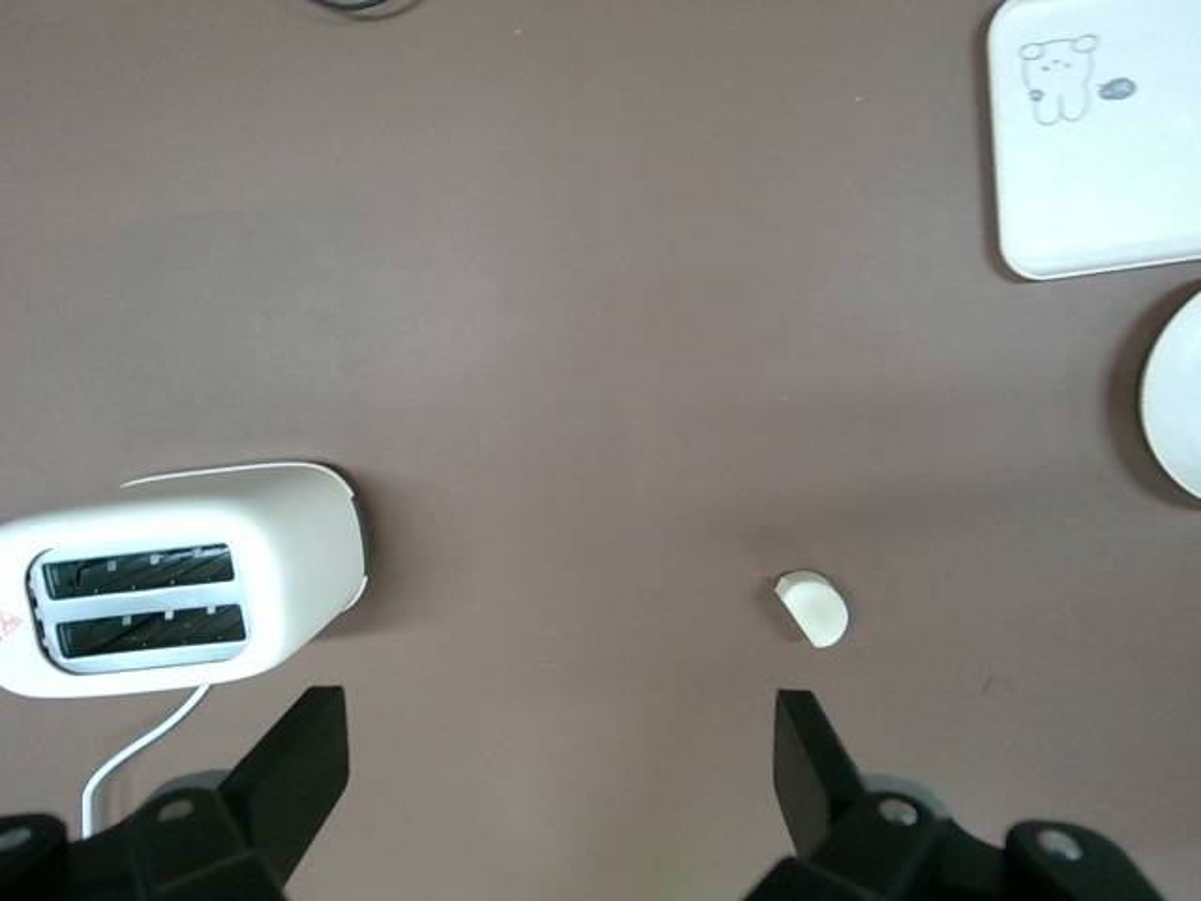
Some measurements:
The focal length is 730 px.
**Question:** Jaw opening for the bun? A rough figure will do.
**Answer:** 4cm

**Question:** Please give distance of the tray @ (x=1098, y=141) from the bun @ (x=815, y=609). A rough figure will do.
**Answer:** 44cm

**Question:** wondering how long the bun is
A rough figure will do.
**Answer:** 7cm

